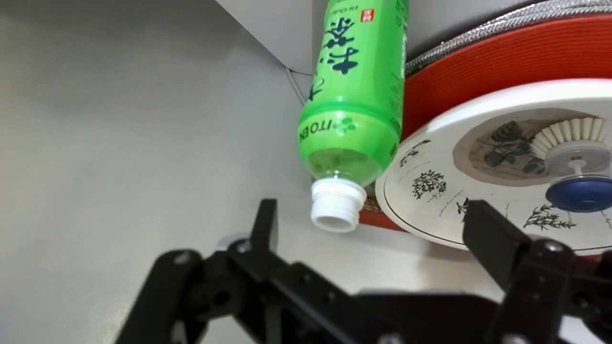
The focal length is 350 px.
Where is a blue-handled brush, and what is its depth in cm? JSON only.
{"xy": [579, 191], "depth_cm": 33.3}
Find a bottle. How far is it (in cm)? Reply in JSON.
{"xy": [354, 86], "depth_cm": 22.5}
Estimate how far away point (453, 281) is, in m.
0.665
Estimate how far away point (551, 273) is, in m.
0.095
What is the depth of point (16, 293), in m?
0.614
